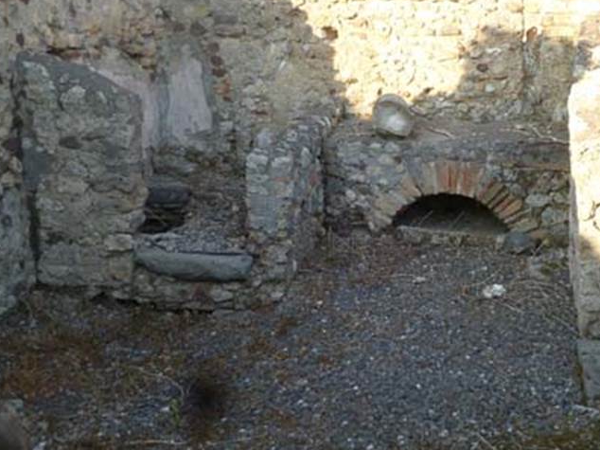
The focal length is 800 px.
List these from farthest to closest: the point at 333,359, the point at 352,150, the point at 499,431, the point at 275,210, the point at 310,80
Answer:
the point at 310,80 > the point at 352,150 > the point at 275,210 > the point at 333,359 > the point at 499,431

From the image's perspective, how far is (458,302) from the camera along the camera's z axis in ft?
18.4

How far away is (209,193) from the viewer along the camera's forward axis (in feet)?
23.8

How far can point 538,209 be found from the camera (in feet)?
22.0

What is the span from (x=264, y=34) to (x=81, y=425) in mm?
5514

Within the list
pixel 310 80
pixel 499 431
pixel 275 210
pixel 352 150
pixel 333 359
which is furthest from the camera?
pixel 310 80

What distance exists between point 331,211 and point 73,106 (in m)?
2.60

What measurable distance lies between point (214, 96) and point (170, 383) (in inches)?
187

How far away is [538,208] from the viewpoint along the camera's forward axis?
6716 millimetres

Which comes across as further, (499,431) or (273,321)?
(273,321)

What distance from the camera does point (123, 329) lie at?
18.3ft

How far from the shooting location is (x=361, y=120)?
27.9 ft

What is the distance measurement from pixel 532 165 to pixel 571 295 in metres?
1.60

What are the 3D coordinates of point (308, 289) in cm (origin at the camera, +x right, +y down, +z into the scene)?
(7, 48, 598)

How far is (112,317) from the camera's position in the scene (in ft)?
18.9

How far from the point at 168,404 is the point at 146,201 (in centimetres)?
222

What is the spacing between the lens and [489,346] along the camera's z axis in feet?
16.0

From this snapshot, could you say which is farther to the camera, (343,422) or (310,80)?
(310,80)

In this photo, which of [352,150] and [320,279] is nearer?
[320,279]

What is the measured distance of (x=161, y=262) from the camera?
5.82 meters

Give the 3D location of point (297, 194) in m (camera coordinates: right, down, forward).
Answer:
(-0.01, -0.23, 6.12)

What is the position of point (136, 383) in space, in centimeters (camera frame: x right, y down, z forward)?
(-96, 94, 484)

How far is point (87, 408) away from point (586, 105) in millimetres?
3712
